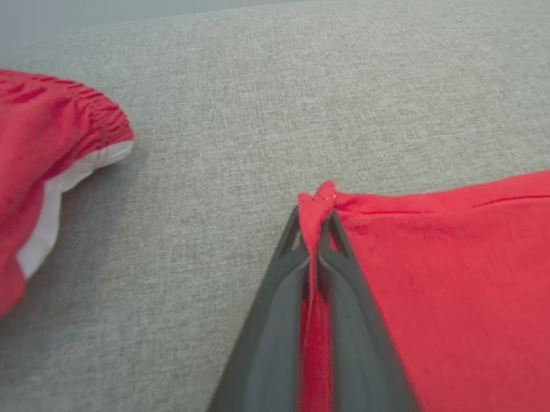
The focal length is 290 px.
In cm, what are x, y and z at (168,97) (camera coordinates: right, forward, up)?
(-5.7, 16.2, 5.9)

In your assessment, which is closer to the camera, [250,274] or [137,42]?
[250,274]

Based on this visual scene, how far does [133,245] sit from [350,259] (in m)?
0.088

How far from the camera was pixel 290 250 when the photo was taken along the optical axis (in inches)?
3.28

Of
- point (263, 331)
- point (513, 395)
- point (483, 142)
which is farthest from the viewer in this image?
point (483, 142)

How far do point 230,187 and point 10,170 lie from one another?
71 millimetres

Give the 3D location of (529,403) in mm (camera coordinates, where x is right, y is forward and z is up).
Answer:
(79, 80, -62)

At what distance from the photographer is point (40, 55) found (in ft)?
0.668

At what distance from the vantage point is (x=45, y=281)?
4.66 inches

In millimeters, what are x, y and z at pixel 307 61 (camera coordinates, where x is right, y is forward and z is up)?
(20, 169, 86)

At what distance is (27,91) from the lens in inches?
3.83

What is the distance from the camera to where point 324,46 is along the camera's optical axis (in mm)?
176

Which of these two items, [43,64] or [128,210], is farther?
[43,64]

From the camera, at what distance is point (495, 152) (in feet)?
0.412

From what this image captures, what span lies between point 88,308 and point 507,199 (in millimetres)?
170

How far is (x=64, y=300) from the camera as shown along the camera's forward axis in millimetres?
114

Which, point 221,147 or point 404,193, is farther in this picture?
point 221,147

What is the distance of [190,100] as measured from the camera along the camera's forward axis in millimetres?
159

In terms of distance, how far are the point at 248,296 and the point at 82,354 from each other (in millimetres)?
60

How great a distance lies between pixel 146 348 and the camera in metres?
0.104

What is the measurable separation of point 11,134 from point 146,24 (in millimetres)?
173

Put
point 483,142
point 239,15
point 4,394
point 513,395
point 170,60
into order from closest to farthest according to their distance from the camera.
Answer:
point 513,395 → point 4,394 → point 483,142 → point 170,60 → point 239,15

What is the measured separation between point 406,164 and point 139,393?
13.4cm
